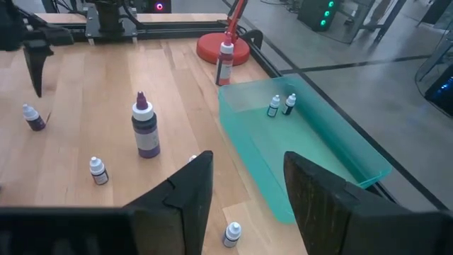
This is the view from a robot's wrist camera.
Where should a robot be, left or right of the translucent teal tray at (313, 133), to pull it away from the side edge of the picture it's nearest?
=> Left.
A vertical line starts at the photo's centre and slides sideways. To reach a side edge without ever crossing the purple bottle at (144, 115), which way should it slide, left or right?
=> Right.
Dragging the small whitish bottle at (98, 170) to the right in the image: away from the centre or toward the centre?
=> Toward the centre.
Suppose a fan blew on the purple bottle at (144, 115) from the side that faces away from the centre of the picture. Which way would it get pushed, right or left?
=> Right.
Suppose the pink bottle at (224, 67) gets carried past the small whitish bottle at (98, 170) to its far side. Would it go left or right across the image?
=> Left.
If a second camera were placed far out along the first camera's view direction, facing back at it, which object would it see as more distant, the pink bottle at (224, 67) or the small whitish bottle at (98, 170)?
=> The small whitish bottle.
